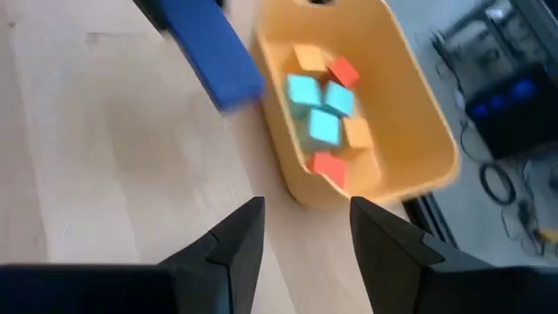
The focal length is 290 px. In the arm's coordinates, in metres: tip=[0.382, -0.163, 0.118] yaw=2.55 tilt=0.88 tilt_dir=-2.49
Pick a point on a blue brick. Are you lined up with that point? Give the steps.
Blue brick: at (302, 87)
Going straight down, the gripper lands at: (232, 252)
Gap right in the image ≈ 0.045 m
Gap up in the image ≈ 0.142 m
Image right, in the arm's axes = (cos(yaw), sin(yaw)) = (cos(2.55), sin(2.55)) = (-0.830, 0.558)
Image up, in the arm's axes = (-sin(yaw), cos(yaw)) = (-0.558, -0.830)
Move = gap right × image right + gap up × image up = 0.045 × (-0.830, 0.558) + 0.142 × (-0.558, -0.830) = (-0.117, -0.093) m
New position = tip + move = (0.382, -0.163) + (-0.117, -0.093) = (0.265, -0.256) m
Distance to move = √((-0.117)² + (-0.093)²) = 0.149 m
Lined up (within 0.02 m)? 0.149 ≥ 0.02, so no
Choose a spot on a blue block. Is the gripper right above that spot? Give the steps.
Blue block: at (340, 96)
Going straight down, the gripper lands at: (232, 252)
Gap right in the image ≈ 0.086 m
Gap up in the image ≈ 0.146 m
Image right, in the arm's axes = (cos(yaw), sin(yaw)) = (cos(2.55), sin(2.55)) = (-0.830, 0.558)
Image up, in the arm's axes = (-sin(yaw), cos(yaw)) = (-0.558, -0.830)
Move = gap right × image right + gap up × image up = 0.086 × (-0.830, 0.558) + 0.146 × (-0.558, -0.830) = (-0.153, -0.073) m
New position = tip + move = (0.382, -0.163) + (-0.153, -0.073) = (0.229, -0.236) m
Distance to move = √((-0.153)² + (-0.073)²) = 0.170 m
Lined up (within 0.02 m)? 0.170 ≥ 0.02, so no
